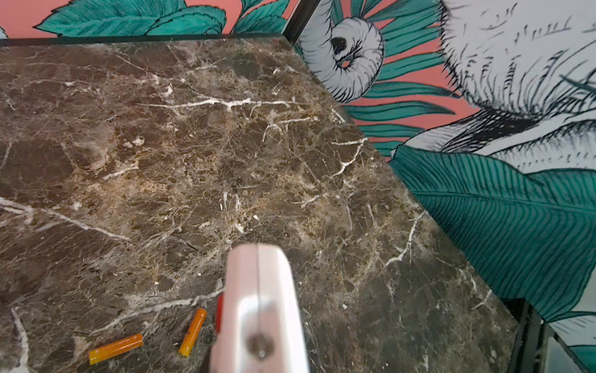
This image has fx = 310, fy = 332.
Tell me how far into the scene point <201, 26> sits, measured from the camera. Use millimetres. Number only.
581

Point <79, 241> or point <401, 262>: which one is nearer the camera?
point <79, 241>

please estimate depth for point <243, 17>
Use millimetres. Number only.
643

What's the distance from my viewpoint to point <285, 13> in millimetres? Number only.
730

